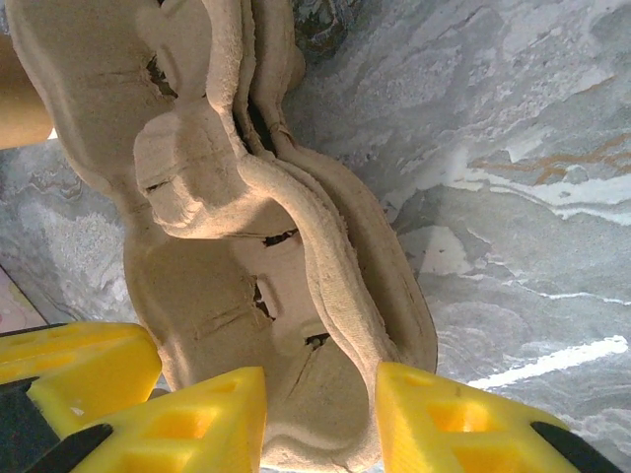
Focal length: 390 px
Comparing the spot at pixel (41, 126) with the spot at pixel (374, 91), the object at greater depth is the spot at pixel (41, 126).
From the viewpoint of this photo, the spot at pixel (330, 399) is 13cm away.
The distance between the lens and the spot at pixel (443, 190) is 14cm.
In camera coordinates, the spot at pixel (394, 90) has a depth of 14cm.
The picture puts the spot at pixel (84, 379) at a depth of 11cm.
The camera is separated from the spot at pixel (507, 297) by 14cm.
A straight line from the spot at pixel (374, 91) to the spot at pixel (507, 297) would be 9cm long.
